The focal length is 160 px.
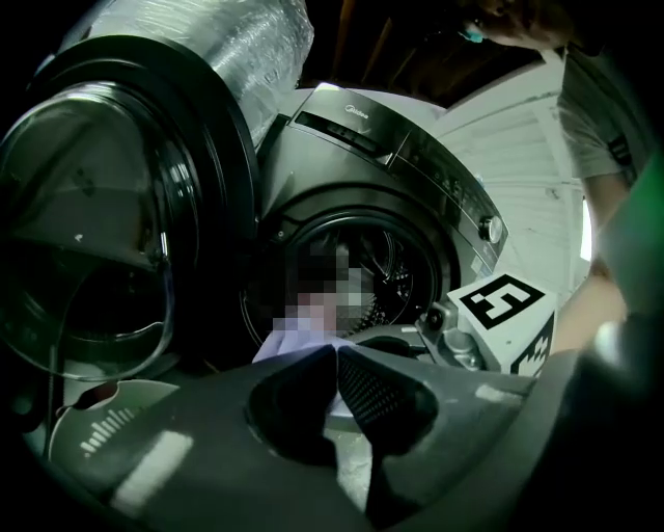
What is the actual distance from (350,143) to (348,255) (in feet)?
1.763

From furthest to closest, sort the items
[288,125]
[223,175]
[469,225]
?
1. [469,225]
2. [288,125]
3. [223,175]

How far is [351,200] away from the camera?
256 mm

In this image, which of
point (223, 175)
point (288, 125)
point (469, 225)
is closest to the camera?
point (223, 175)

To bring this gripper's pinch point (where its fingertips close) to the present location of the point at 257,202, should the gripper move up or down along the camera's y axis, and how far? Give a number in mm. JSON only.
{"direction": "up", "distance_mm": 151}

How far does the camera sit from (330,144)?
22.7 centimetres

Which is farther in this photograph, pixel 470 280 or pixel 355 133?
pixel 470 280

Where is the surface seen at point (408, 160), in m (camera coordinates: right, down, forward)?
(0.133, -0.192, 0.231)

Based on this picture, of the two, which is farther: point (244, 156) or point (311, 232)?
point (311, 232)

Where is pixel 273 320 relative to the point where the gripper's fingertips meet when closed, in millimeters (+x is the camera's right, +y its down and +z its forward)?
(-142, 63, 221)

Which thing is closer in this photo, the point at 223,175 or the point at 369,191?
the point at 223,175

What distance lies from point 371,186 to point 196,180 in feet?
0.818

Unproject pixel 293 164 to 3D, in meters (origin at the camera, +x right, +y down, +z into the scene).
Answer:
(-0.068, -0.178, 0.236)

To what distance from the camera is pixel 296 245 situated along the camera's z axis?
11.18 inches

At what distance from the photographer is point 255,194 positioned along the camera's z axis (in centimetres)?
19.5

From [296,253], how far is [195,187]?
19.0 centimetres

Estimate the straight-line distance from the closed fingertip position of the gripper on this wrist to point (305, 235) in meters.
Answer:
0.211

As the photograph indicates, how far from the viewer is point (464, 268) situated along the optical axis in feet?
0.948

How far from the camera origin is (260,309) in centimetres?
32.1

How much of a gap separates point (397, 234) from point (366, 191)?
0.098 m

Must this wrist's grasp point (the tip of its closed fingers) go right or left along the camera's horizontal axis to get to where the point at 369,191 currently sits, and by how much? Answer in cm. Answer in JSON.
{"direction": "right", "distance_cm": 5.5}

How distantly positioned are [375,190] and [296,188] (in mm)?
134

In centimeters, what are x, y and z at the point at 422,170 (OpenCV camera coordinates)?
(16.2, -17.7, 23.5)

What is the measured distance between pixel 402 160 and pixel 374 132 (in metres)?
0.070

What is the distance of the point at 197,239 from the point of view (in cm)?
15.2

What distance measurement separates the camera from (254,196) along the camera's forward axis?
19.4cm

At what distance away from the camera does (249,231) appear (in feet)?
0.698
